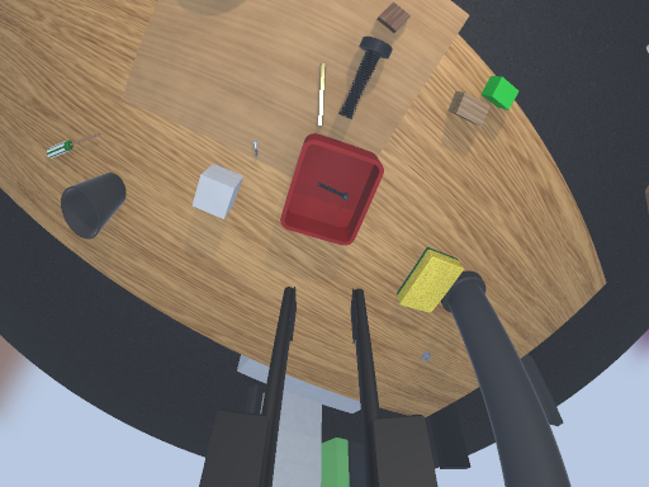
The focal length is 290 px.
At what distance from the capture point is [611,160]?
3.274 feet

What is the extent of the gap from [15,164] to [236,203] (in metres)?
0.539

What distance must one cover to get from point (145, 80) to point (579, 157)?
1702 mm

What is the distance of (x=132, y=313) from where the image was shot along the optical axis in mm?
1577

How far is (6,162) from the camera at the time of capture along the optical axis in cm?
34.2

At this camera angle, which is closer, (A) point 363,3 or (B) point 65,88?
(A) point 363,3

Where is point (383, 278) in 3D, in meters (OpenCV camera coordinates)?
(0.100, 0.059, 0.484)

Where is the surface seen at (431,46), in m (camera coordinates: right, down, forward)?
(0.136, -0.250, 0.293)

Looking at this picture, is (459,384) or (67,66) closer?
(67,66)

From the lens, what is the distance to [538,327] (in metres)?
0.577

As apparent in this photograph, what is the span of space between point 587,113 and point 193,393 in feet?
10.787

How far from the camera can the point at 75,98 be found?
0.305 meters

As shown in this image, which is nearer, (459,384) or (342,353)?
(342,353)

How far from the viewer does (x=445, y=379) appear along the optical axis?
0.669 m

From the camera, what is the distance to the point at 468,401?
217.6 cm

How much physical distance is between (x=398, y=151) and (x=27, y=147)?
690 millimetres

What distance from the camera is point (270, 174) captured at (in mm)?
389
